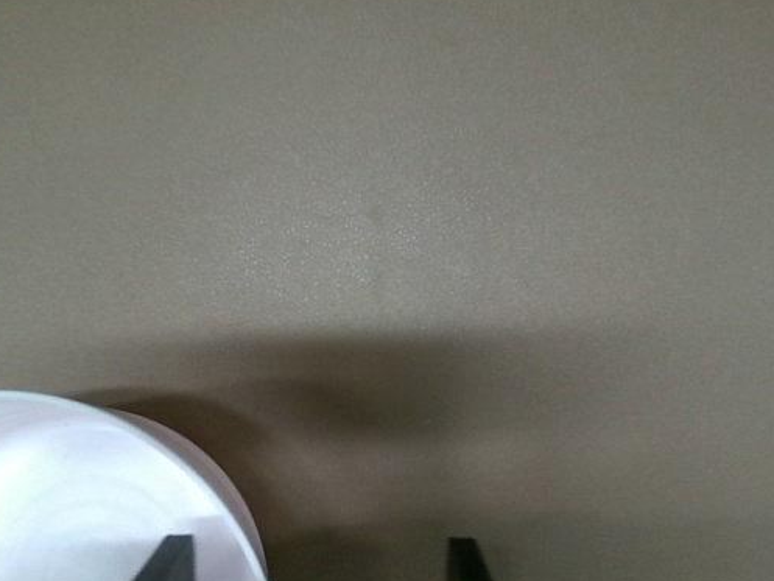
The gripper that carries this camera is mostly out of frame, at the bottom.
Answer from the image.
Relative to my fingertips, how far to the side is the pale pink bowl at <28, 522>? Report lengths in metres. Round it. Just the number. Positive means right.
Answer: -0.08
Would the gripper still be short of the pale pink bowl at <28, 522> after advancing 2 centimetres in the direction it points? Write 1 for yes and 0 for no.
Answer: 0
